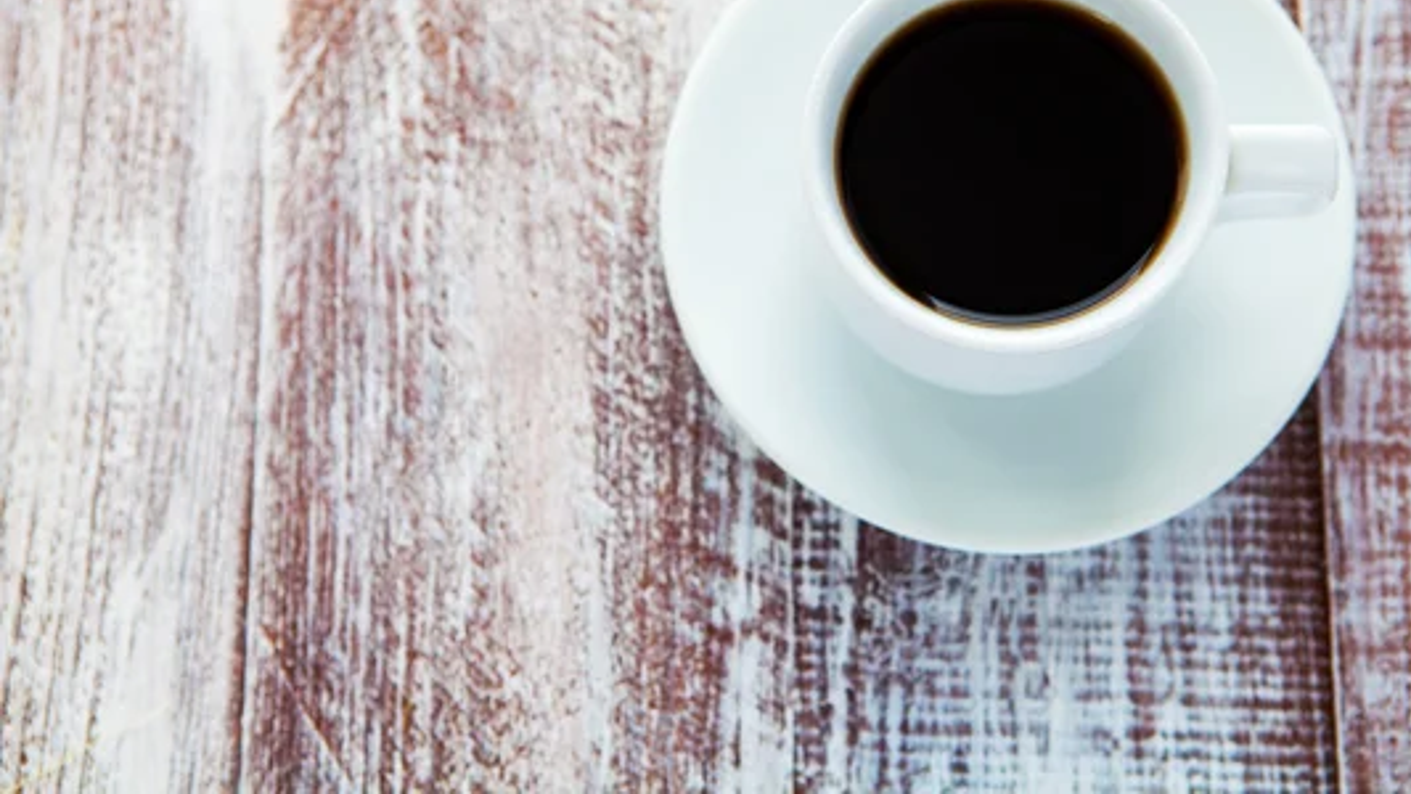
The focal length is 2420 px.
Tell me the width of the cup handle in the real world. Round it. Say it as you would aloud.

Two centimetres.

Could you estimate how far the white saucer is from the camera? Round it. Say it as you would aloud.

Fifty centimetres.

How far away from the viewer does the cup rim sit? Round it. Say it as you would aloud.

Forty-six centimetres.

